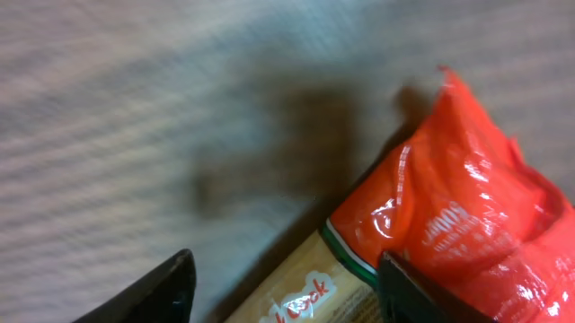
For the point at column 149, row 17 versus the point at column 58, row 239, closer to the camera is the point at column 149, row 17.
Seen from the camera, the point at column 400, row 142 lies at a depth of 0.103 m.
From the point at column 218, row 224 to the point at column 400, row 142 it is 0.074 m.
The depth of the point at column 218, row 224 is 0.112 m.
